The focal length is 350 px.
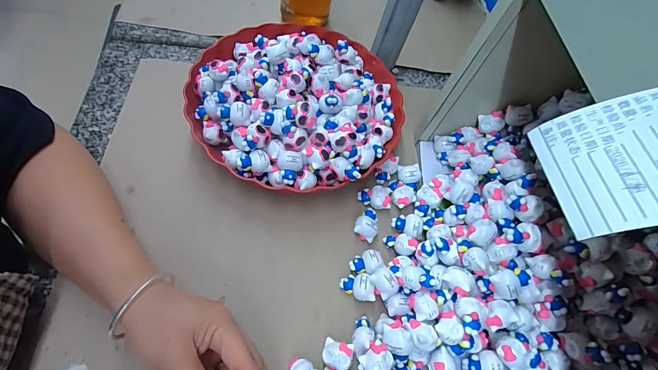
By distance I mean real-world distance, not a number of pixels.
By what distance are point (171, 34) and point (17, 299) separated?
1.209ft

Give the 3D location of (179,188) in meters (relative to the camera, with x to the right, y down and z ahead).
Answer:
(-0.164, 0.003, 0.370)

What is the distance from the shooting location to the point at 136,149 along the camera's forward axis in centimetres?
37.7

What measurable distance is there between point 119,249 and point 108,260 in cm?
1.4

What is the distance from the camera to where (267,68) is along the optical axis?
0.38 meters

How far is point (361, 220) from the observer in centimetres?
36.3

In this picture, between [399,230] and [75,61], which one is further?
[75,61]

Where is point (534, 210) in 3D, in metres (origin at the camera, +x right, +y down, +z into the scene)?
(0.180, 0.022, 0.322)

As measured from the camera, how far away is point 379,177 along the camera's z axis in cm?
40.6

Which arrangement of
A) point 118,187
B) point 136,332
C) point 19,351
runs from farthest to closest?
point 118,187
point 19,351
point 136,332

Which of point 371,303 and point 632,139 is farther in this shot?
point 371,303

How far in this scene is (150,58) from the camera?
0.45m

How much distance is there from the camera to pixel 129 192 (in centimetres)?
35.4

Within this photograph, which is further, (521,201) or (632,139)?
(521,201)

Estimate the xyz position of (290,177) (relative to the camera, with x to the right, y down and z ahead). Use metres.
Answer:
(-0.039, -0.008, 0.341)

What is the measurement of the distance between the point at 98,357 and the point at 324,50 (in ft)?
1.23

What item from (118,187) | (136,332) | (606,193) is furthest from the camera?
(118,187)

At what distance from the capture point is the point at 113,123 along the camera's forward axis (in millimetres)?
389

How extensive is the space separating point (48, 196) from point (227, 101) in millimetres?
179

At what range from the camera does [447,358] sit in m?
0.31

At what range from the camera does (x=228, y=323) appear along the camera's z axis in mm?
262

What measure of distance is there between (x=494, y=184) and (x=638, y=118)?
0.23 meters

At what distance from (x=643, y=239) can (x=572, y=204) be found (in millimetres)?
257
